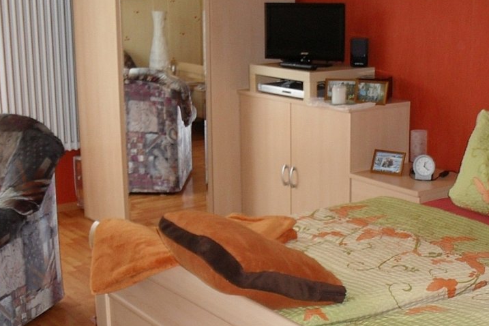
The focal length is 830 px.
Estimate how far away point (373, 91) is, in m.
4.398
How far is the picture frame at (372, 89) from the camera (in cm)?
441.3
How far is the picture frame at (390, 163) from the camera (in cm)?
428.9
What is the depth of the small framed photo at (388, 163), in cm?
428.9
